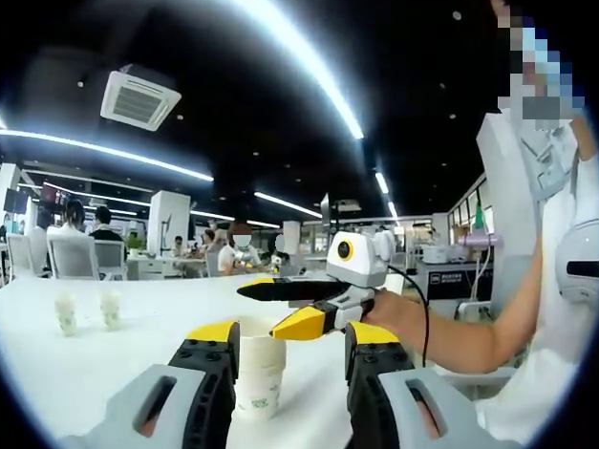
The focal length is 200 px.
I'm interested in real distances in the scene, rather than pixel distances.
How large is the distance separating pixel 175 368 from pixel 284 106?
2817 millimetres

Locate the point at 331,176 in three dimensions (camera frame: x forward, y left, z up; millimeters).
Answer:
(4351, -716, 1067)

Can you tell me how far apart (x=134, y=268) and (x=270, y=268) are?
7.694 feet

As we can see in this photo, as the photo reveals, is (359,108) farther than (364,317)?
Yes

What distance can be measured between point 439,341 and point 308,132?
10.315 feet

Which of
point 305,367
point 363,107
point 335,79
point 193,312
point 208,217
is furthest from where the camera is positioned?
point 208,217

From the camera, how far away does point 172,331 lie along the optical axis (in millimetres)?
363

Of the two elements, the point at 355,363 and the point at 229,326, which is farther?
the point at 229,326

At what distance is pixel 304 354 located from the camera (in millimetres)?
336

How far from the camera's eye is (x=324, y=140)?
122.74 inches

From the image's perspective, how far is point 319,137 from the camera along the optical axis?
301.2 centimetres

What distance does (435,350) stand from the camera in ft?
0.739

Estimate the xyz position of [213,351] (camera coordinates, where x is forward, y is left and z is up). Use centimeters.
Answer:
(6.7, 3.6, -5.2)

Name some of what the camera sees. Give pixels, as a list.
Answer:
- table (108, 366)

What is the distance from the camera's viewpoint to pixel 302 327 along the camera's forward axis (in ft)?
0.524

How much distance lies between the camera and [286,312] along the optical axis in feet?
2.031

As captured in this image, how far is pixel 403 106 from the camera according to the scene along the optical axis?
2052mm

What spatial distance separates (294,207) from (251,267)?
4113 mm
